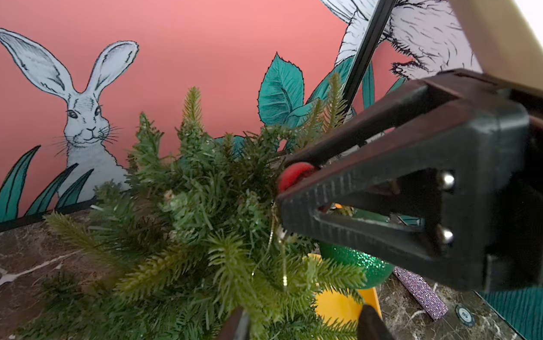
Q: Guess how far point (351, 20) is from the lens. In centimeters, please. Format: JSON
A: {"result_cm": 71.1}
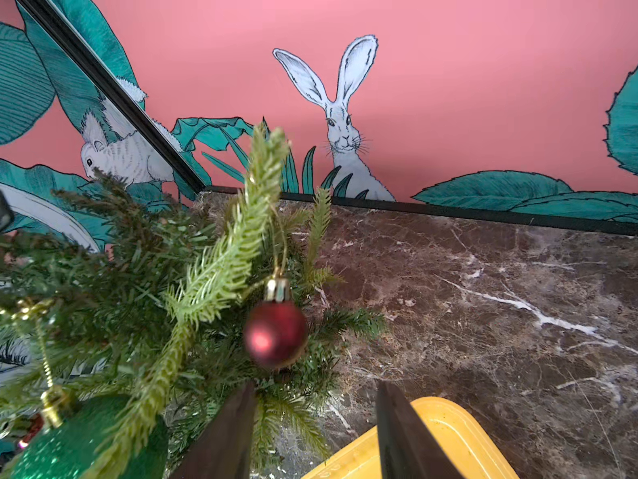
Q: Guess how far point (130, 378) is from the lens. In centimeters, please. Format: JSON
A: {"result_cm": 13.0}
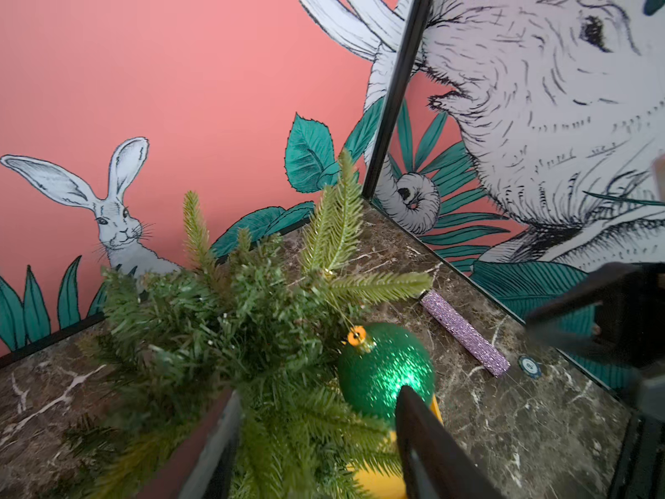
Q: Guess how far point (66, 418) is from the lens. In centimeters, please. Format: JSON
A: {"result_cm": 39.6}
